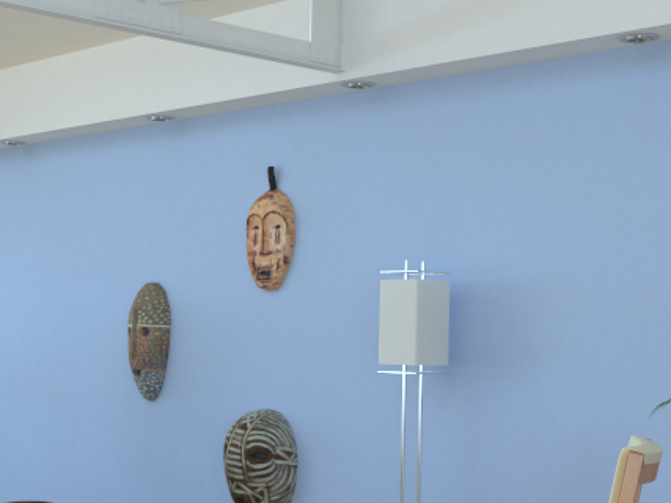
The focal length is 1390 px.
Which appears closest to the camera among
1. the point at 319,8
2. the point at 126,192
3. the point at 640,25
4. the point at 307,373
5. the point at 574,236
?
the point at 640,25

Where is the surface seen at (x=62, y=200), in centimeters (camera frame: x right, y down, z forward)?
(-136, -25, 685)

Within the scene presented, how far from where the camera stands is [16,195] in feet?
23.5

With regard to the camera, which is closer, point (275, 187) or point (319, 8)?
point (319, 8)

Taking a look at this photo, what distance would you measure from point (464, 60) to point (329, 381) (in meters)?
1.40

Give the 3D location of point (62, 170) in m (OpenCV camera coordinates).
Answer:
(-1.36, -0.40, 6.87)

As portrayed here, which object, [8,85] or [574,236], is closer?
[574,236]

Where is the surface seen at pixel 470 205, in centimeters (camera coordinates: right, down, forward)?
(48, -16, 506)

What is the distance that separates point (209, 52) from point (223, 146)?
430 mm

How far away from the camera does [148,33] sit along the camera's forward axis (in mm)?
4623

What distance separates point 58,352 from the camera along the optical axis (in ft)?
22.3

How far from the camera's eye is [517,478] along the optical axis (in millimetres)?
4835

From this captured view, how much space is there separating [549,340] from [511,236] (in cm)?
40

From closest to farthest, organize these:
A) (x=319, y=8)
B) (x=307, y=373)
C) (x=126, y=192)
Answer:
1. (x=319, y=8)
2. (x=307, y=373)
3. (x=126, y=192)

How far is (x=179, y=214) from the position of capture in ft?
20.3

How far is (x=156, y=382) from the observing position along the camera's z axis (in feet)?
20.3

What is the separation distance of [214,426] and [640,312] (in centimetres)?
213

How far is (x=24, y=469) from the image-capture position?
6.97 m

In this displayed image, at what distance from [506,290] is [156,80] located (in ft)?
6.50

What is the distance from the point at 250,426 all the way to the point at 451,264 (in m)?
1.12

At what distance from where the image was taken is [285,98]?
18.6ft

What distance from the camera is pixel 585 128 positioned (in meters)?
4.74

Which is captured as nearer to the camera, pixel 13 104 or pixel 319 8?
pixel 319 8
